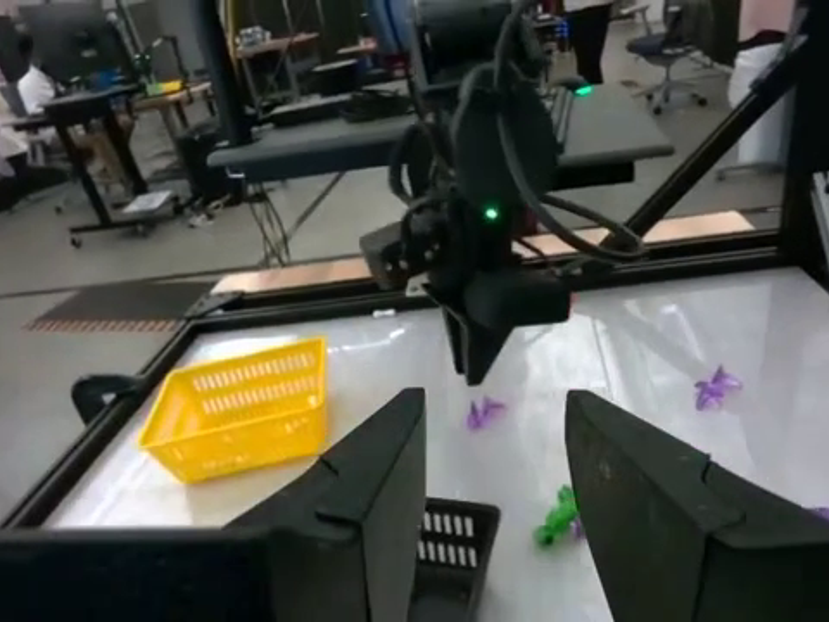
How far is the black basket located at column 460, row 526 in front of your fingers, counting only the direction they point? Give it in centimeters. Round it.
18 centimeters

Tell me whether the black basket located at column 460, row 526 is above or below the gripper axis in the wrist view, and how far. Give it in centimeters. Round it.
down: 18 centimeters

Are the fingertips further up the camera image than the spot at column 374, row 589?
yes

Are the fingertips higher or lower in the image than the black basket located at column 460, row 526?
higher

